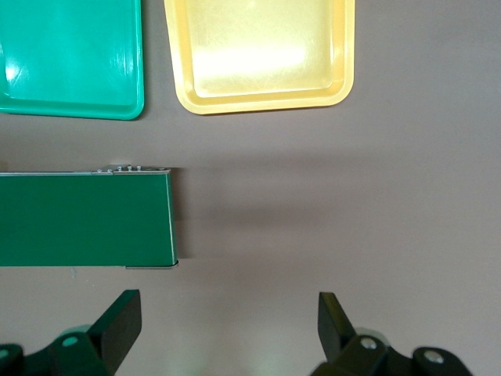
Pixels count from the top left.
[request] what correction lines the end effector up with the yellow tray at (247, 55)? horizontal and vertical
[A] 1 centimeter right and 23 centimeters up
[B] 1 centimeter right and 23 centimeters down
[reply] [A] 1 centimeter right and 23 centimeters up
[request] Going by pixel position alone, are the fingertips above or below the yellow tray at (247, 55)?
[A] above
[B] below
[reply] [B] below
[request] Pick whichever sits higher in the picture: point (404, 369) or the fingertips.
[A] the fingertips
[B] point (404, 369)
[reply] [A] the fingertips
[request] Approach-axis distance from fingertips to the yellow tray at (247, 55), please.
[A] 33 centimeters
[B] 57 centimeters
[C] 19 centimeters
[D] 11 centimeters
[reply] [A] 33 centimeters
